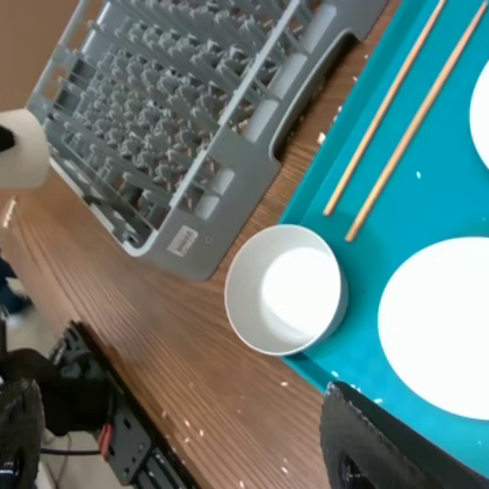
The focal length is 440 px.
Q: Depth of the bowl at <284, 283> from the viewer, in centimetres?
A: Around 44.6 centimetres.
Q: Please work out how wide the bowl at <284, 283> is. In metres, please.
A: I'd say 0.115 metres.
